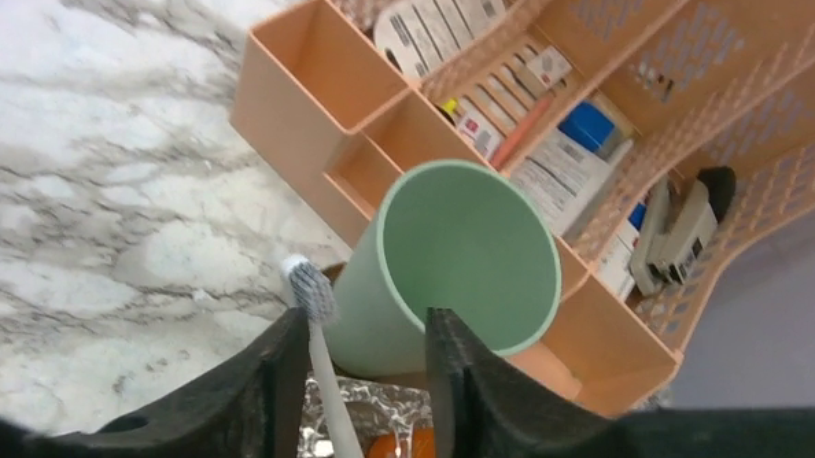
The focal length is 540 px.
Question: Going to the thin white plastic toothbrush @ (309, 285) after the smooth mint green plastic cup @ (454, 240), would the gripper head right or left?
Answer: left

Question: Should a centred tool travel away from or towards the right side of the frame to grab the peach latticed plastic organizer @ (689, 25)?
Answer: towards

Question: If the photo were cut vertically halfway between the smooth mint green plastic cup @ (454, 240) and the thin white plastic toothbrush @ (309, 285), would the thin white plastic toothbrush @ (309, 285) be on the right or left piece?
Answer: left

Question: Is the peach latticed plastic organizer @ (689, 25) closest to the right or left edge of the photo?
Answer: right

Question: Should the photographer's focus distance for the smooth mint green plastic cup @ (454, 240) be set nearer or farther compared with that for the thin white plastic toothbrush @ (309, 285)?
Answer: farther

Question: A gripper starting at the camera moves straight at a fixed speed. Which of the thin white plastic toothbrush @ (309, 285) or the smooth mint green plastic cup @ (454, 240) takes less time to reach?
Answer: the thin white plastic toothbrush

